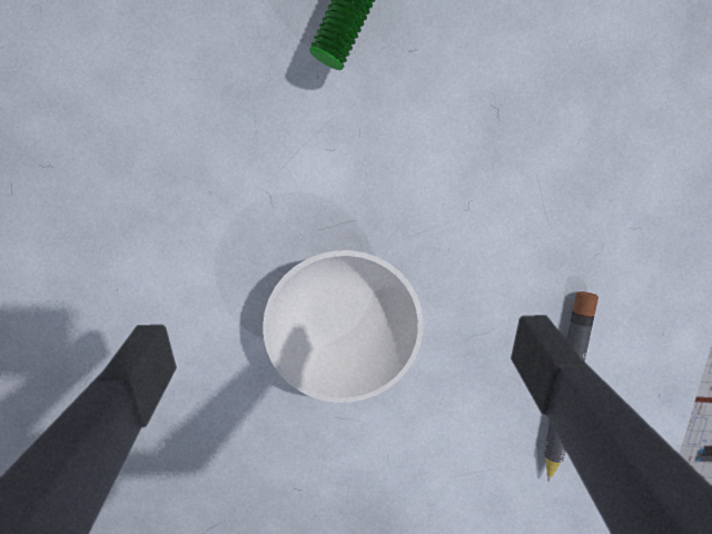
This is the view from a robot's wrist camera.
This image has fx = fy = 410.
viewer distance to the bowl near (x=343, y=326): 25.6cm
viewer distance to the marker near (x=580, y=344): 26.1cm
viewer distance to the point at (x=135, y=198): 23.6cm
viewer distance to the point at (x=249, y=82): 22.8cm
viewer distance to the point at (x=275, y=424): 27.1cm
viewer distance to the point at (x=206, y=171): 23.6cm
